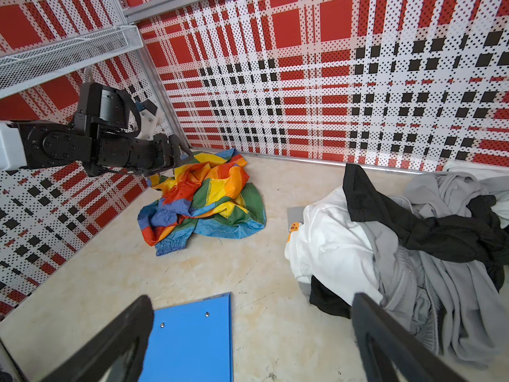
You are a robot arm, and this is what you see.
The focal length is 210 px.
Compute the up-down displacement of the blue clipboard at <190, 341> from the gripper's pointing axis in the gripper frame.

12.1 inches down

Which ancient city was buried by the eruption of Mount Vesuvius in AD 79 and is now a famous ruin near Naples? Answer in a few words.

Pompeii

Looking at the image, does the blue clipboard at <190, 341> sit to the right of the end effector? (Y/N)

N

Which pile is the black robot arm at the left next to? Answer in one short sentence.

The black robot arm is next to the pile of multicoloured fabric.

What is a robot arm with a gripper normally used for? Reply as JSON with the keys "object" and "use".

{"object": "robot arm with a gripper", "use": "picking up and moving things"}

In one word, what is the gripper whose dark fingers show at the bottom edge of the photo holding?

Nothing

